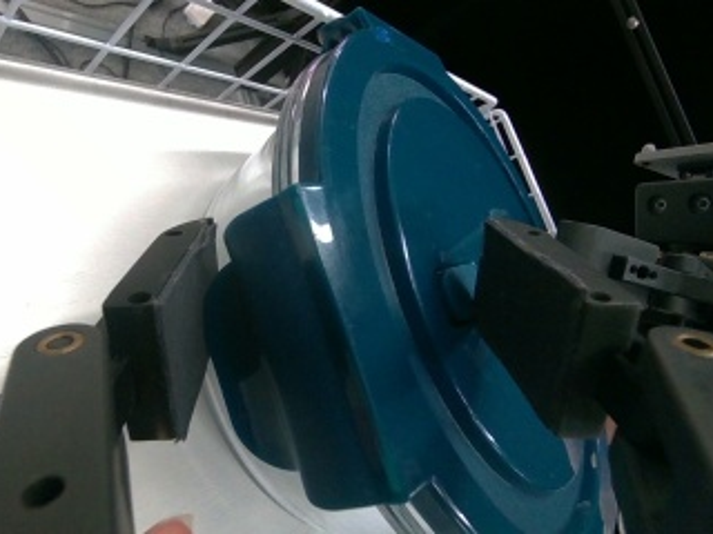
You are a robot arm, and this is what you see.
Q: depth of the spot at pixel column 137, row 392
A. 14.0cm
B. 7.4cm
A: B
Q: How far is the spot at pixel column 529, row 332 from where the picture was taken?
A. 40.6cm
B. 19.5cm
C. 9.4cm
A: C
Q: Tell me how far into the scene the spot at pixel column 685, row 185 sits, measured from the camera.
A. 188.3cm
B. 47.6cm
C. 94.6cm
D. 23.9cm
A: D
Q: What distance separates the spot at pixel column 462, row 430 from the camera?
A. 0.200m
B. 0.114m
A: B
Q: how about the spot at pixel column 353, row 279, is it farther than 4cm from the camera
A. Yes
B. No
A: A
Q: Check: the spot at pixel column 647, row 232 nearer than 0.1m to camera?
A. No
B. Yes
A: A
